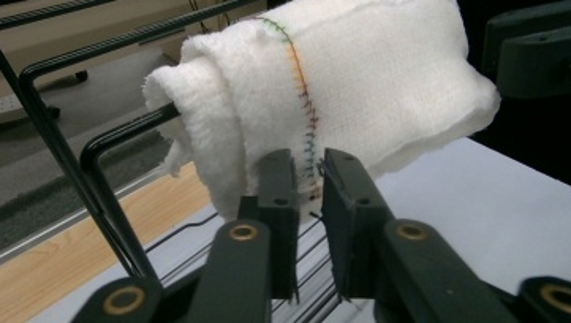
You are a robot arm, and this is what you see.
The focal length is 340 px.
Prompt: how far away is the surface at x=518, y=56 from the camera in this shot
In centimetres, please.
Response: The depth is 13.8 centimetres.

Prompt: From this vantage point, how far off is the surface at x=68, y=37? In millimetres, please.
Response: It's roughly 1130 millimetres from the lens.

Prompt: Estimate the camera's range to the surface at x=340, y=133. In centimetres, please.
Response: Its depth is about 11.1 centimetres.

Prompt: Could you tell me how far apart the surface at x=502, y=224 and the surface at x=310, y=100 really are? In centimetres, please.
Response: They're about 39.2 centimetres apart.

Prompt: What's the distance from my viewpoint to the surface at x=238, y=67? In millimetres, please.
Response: 90 millimetres.

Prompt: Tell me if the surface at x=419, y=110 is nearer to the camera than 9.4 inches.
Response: yes

